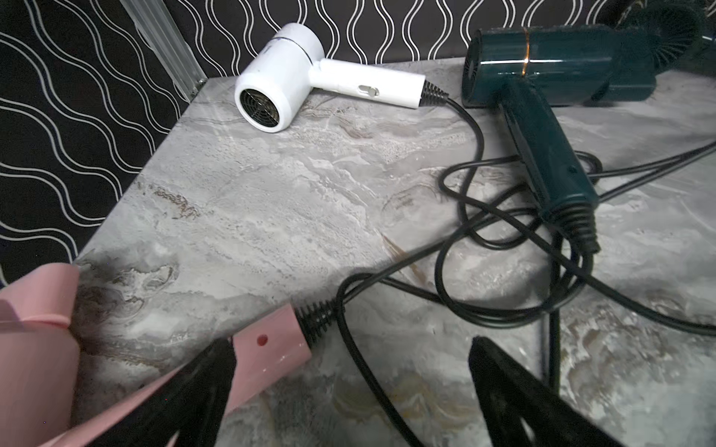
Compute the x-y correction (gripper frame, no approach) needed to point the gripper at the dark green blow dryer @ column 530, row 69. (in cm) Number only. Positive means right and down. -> (16.0, -9.3)
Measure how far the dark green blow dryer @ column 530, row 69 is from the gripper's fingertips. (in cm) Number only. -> 26.7
